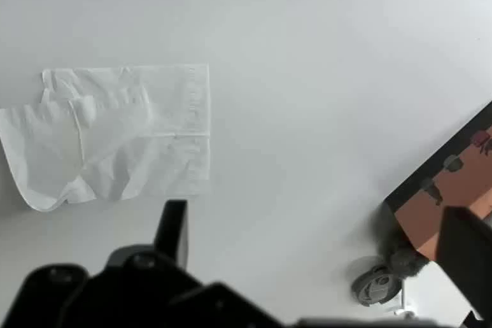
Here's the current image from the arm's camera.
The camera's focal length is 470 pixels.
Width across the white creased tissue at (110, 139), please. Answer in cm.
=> It measures about 28.6 cm.
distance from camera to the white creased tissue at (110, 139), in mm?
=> Looks like 655 mm.
